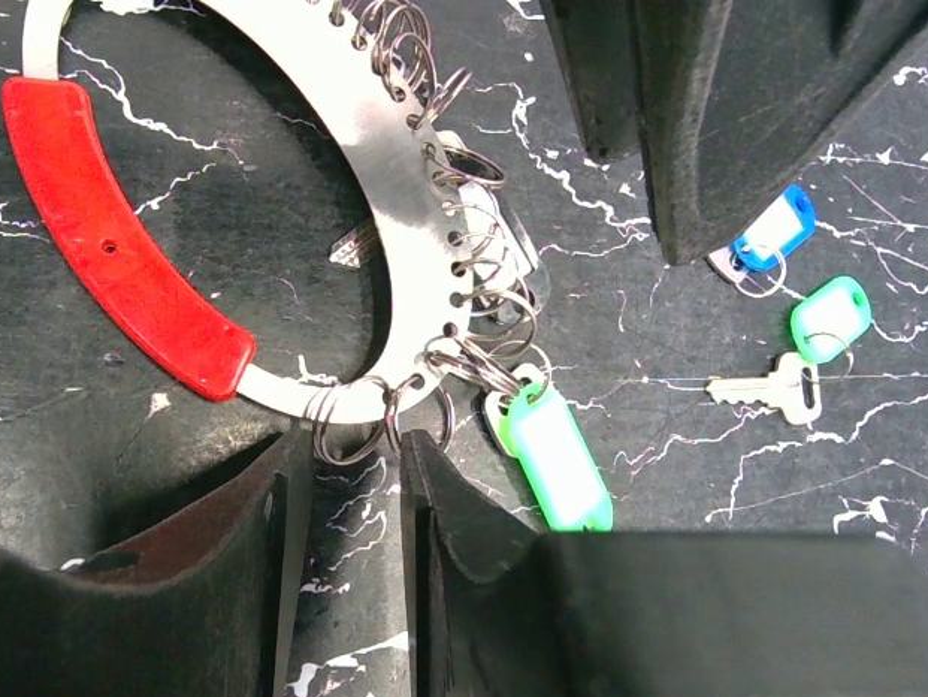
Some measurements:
<question>If this were one lens of a stereo pair, which would show the smaller disparity between left and right images: the red grip or the blue-tagged key near (782, 228)?</question>
<answer>The blue-tagged key</answer>
<question>Is the gripper's right side, from the camera's view, the side facing the blue-tagged key near (782, 228)?</question>
<answer>Yes</answer>
<question>Does the red grip fall short of being as close to the camera as the blue-tagged key near (782, 228)?</question>
<answer>No</answer>
<question>If the image were mistakenly rotated 180 degrees, which side of centre would the red grip land on, left or right?</question>
<answer>Right</answer>
<question>To set a block down between the green-tagged key near (535, 430) and the red grip in the image, which side of the green-tagged key near (535, 430) should it go on, right or left?</question>
<answer>Left</answer>
